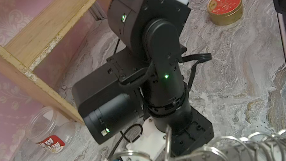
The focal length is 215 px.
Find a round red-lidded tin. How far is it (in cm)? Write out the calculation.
Location: (226, 7)
Edge pixels: (208, 13), (242, 4)
Apparent size = sqrt((242 - 208)^2 + (13 - 4)^2) = 35 px
Physical size: about 9.5 cm
Distance = focal length * physical size / apparent size = 215 * 9.5 / 35 = 58.4 cm
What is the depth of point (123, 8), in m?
0.221
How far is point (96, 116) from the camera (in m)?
0.220
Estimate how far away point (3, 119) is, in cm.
61.9
